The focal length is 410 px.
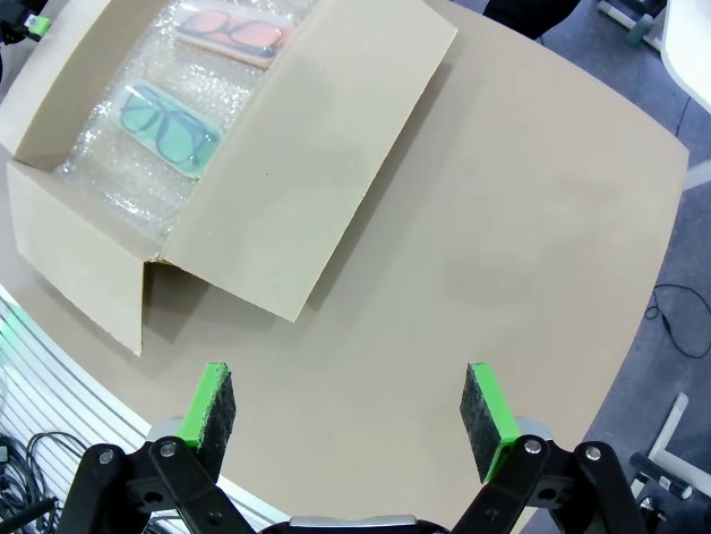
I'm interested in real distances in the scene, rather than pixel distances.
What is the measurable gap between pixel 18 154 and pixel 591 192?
63.4 cm

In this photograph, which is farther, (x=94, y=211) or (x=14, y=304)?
(x=14, y=304)

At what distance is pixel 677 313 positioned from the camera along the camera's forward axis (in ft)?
3.844

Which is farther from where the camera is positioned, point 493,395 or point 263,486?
point 263,486

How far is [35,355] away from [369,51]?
2.382ft

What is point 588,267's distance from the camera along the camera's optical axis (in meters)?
0.377

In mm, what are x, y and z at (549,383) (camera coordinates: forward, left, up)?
(370, -196, -117)

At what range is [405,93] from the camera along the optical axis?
1.177ft

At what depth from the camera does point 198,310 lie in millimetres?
402

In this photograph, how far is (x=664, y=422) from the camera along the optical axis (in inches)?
44.80

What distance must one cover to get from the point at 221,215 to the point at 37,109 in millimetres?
283

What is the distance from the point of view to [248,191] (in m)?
0.324

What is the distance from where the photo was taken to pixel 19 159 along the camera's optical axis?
33.9cm

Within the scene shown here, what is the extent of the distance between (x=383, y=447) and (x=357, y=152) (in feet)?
0.921

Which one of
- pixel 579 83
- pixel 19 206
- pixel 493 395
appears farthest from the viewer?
pixel 579 83

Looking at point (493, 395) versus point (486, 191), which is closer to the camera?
point (493, 395)

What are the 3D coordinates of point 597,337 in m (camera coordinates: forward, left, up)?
(0.370, -0.251, -0.072)

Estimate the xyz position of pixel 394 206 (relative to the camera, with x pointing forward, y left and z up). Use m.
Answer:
(0.396, -0.038, 0.059)

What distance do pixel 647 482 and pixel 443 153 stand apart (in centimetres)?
151.1

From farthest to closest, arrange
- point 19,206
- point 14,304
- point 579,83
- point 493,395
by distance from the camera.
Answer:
point 14,304
point 579,83
point 19,206
point 493,395

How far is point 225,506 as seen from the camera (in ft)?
0.251

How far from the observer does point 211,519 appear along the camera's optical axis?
0.244 ft

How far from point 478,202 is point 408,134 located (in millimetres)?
99
